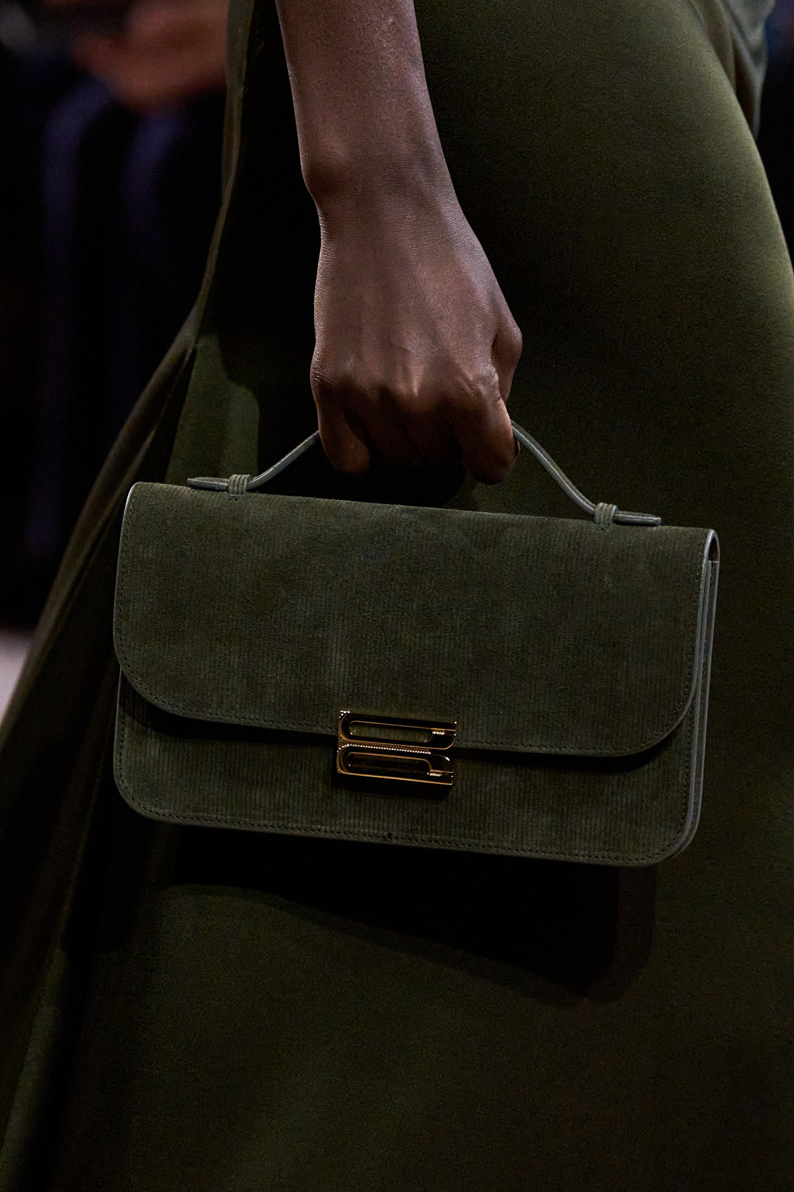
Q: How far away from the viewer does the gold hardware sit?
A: Approx. 716 mm
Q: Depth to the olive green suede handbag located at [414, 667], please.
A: Approx. 719 mm
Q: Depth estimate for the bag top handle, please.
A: Approx. 738 mm
